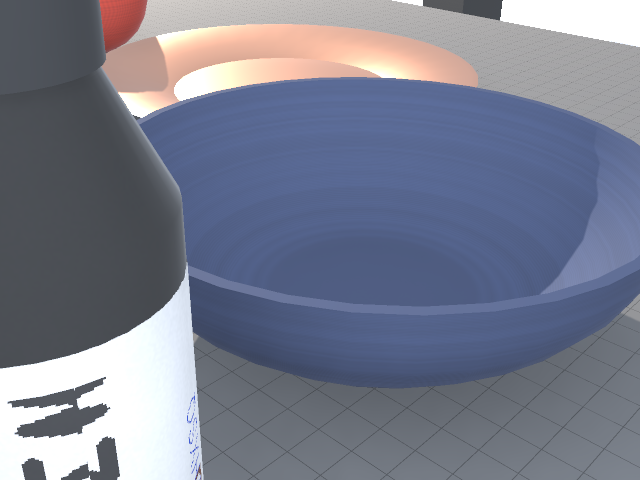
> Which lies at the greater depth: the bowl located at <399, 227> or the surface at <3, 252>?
bowl located at <399, 227>
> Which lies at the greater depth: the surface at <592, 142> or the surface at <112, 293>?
surface at <592, 142>
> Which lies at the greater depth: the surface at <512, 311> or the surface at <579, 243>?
surface at <579, 243>
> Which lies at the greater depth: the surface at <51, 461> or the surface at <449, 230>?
surface at <449, 230>
